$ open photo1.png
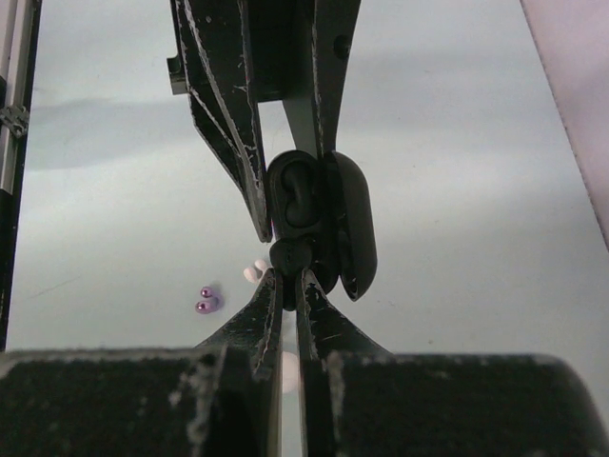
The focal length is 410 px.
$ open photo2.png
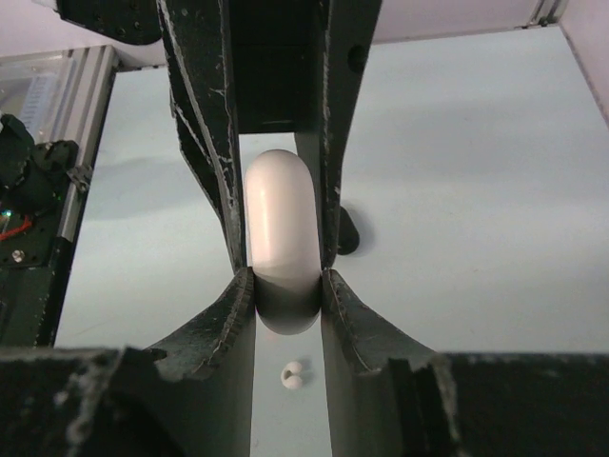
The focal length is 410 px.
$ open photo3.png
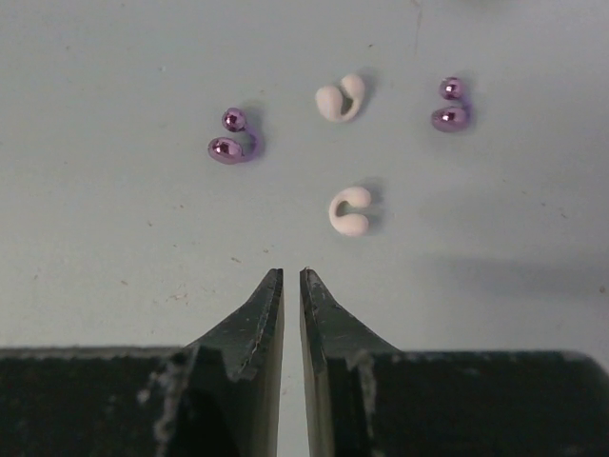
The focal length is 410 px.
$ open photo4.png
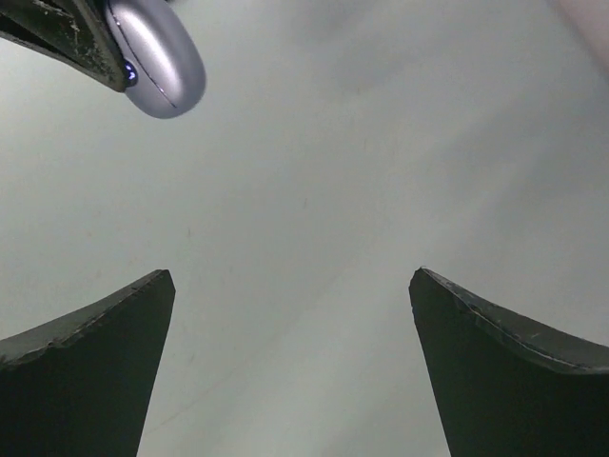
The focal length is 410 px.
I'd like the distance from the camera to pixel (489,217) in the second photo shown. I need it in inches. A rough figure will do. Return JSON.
{"result_in": 20}
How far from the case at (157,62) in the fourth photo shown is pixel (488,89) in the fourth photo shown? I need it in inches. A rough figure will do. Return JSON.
{"result_in": 14}
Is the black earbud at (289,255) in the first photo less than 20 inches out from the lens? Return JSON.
{"result": true}
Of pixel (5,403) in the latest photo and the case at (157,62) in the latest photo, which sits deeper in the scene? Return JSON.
{"result": "case at (157,62) in the latest photo"}
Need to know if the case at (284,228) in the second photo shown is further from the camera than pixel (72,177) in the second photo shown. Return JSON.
{"result": false}
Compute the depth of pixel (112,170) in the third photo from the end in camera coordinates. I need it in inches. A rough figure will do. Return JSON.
{"result_in": 23}
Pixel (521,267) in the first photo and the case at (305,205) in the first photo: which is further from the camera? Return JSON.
{"result": "pixel (521,267) in the first photo"}
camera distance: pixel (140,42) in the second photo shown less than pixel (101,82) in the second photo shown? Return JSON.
{"result": true}
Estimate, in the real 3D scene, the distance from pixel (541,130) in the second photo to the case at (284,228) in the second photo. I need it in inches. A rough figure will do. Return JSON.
{"result_in": 21}
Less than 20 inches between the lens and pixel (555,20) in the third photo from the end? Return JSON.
{"result": false}
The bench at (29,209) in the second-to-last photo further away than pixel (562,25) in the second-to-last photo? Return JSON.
{"result": false}
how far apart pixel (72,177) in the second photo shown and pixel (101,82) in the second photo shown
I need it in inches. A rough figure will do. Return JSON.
{"result_in": 8}
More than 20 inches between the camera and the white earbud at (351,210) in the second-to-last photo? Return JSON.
{"result": false}
